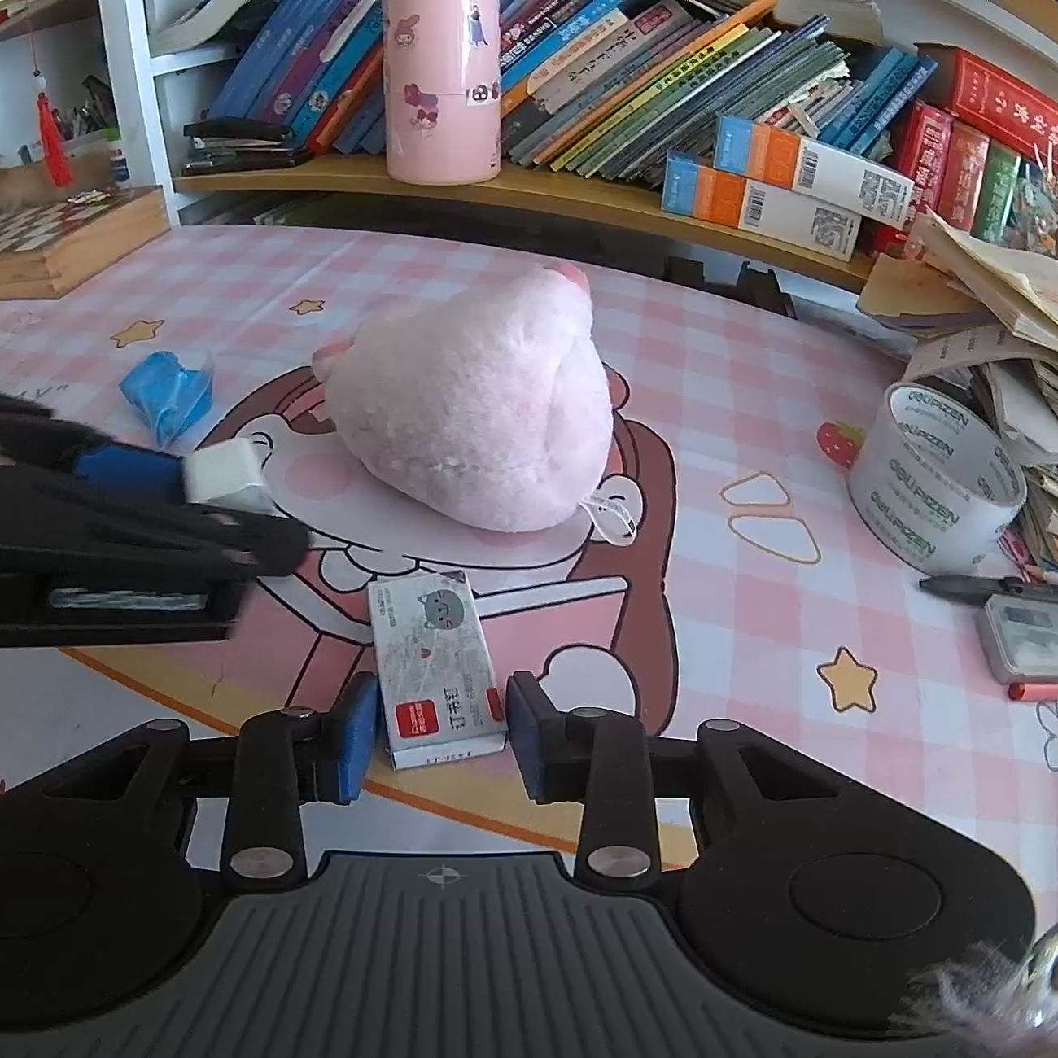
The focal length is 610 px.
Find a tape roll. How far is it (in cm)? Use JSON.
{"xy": [937, 481], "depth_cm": 17.5}
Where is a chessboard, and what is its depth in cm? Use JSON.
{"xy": [38, 243], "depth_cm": 36.1}
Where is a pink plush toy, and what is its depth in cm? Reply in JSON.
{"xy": [478, 406], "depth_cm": 16.4}
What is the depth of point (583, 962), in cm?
4.2
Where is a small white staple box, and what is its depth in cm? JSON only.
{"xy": [432, 651], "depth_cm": 14.5}
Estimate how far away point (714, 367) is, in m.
0.288
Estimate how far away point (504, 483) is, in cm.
17.5
